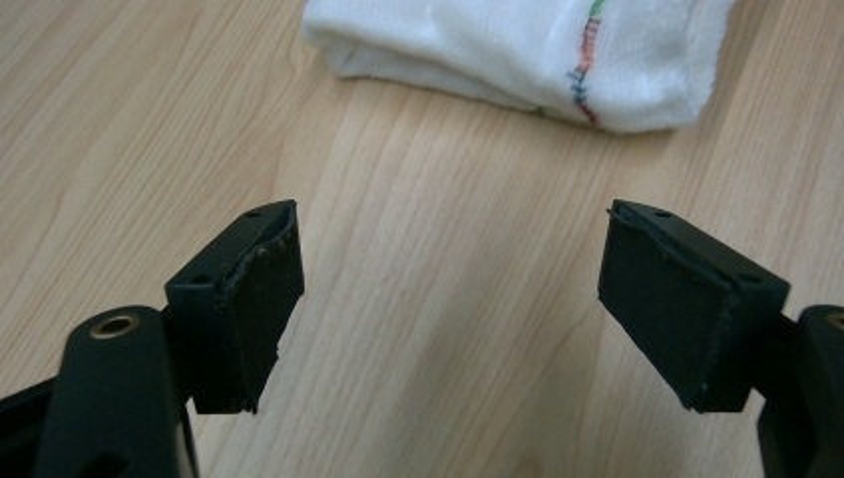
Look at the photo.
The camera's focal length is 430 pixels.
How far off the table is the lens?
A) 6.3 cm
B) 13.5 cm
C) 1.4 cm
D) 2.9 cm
B
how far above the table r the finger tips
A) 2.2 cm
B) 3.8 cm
B
